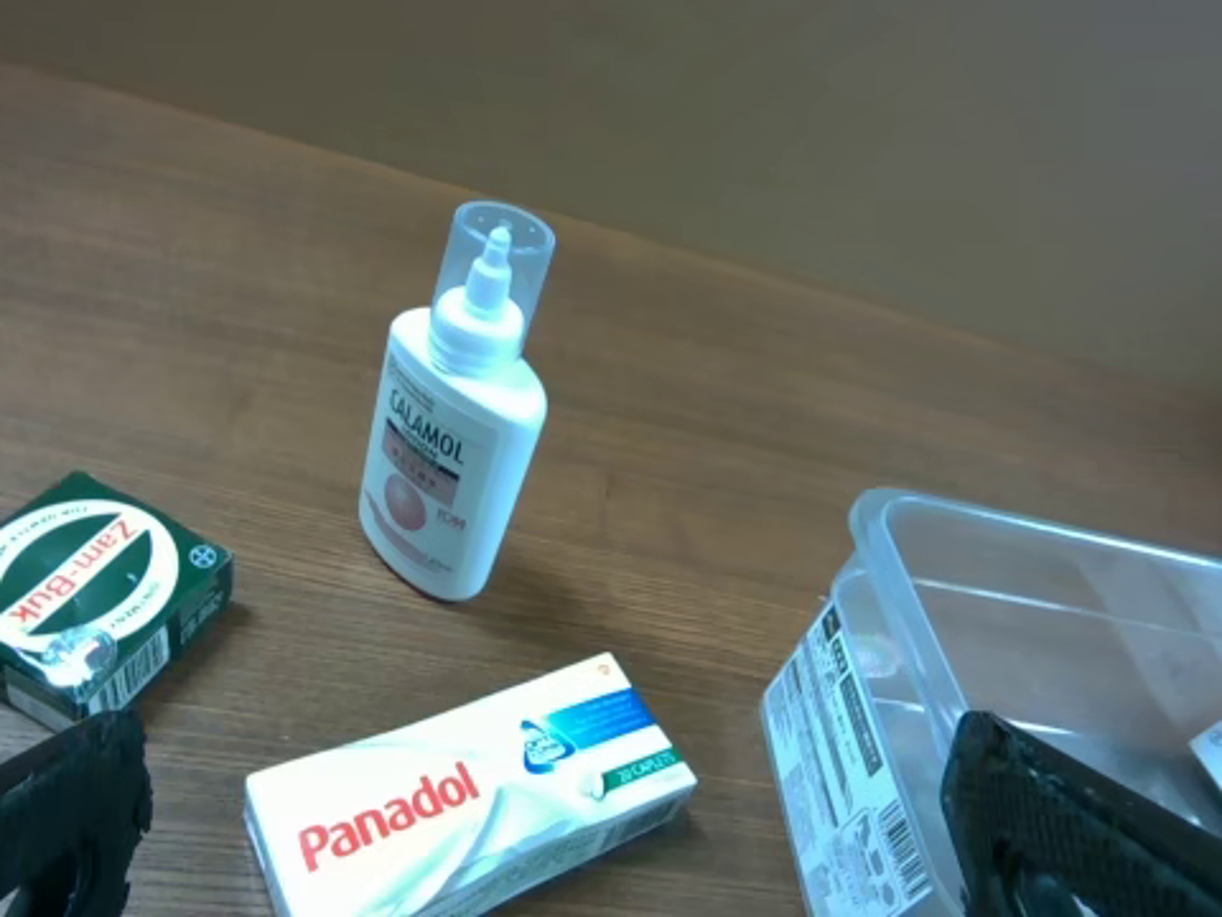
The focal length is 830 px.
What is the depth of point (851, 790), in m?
0.235
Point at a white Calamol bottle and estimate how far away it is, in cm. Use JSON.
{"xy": [462, 406], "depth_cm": 24.9}
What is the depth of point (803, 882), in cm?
26.1
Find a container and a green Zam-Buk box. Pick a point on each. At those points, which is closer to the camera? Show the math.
Container: pixel (1095, 635), depth: about 28.2 cm
Green Zam-Buk box: pixel (59, 612), depth: about 23.0 cm
Depths: 23.0 < 28.2
Closer: green Zam-Buk box
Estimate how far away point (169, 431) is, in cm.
33.1
